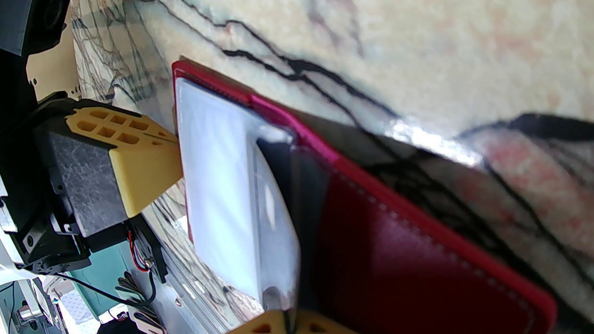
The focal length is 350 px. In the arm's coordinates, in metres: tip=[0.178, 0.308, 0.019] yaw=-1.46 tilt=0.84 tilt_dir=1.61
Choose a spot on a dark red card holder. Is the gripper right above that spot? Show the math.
Dark red card holder: at (391, 273)
Where the gripper would land: (324, 281)
Offset right in the image ≈ 0.019 m
Offset up in the image ≈ 0.018 m
Image right, in the arm's axes = (cos(yaw), sin(yaw)) = (cos(-1.46), sin(-1.46)) = (0.111, -0.994)
Image up, in the arm's axes = (-sin(yaw), cos(yaw)) = (0.994, 0.111)
Move = offset right × image right + offset up × image up = 0.019 × (0.111, -0.994) + 0.018 × (0.994, 0.111) = (0.020, -0.017) m
Goal = tip + move = (0.178, 0.308) + (0.020, -0.017) = (0.198, 0.291) m
Distance to move = √(0.020² + (-0.017)²) = 0.026 m
Lined up (within 0.02 m)? 0.026 ≥ 0.02, so no
